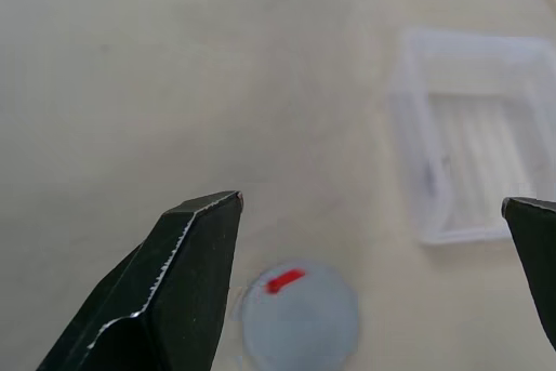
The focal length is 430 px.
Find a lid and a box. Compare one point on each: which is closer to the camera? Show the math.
Lid: pixel (300, 317), depth ≈ 17.7 cm
Box: pixel (492, 149), depth ≈ 25.7 cm
Compare the depths: 17.7 < 25.7
Closer to the camera: lid
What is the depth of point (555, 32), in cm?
33.4
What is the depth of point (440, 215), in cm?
20.8
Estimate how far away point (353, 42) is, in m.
0.258
